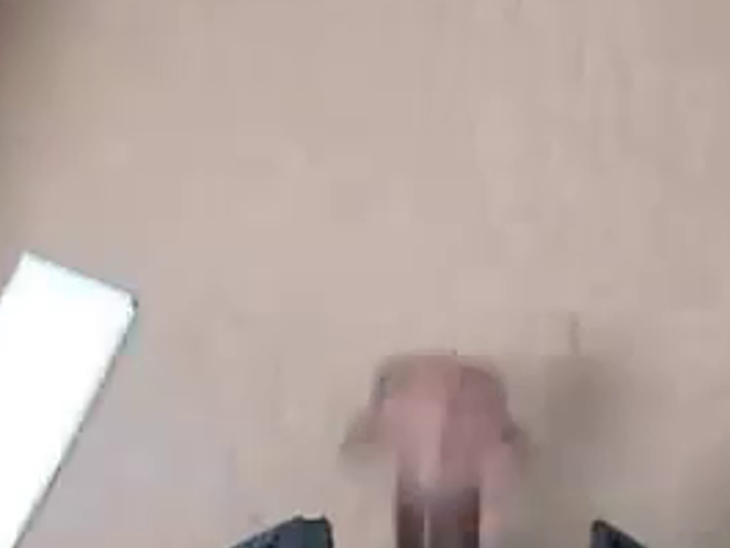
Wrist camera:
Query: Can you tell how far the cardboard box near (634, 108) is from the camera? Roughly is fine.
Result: 20 centimeters.
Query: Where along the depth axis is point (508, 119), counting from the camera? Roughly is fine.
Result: 20 centimeters.
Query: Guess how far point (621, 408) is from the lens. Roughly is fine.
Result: 18 centimeters.
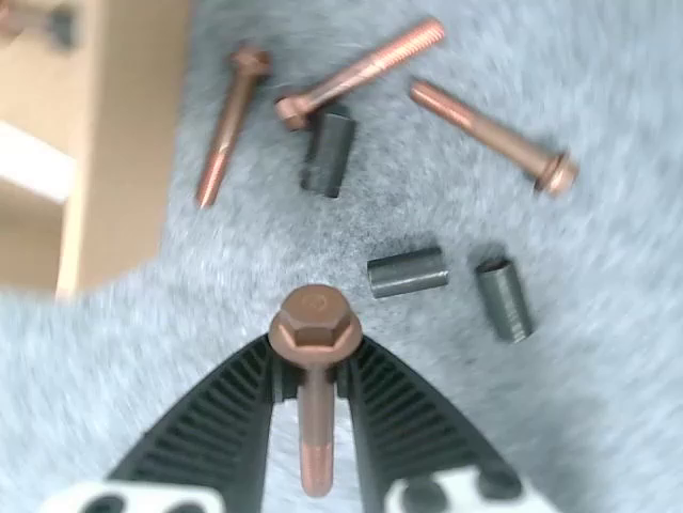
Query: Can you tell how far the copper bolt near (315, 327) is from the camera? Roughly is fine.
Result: 11 centimeters.
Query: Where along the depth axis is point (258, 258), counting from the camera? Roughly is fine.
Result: 23 centimeters.
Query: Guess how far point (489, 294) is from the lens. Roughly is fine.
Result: 21 centimeters.
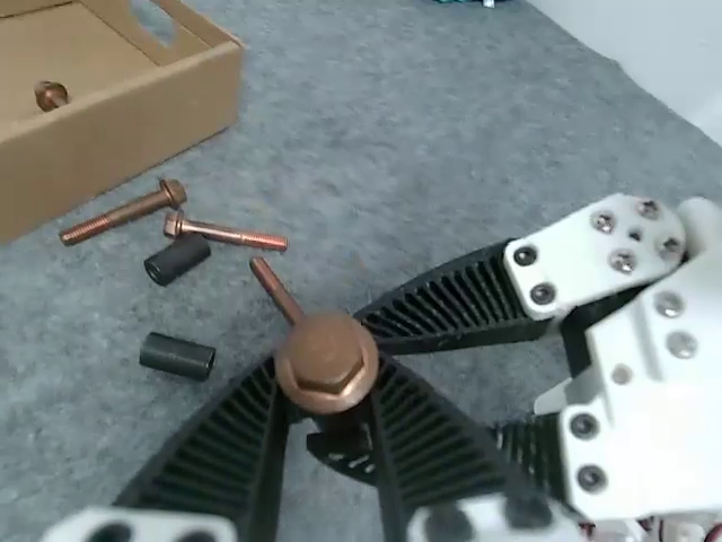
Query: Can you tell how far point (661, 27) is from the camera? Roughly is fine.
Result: 58 centimeters.
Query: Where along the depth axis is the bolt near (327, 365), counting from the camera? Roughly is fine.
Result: 11 centimeters.
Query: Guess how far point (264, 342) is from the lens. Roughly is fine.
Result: 29 centimeters.
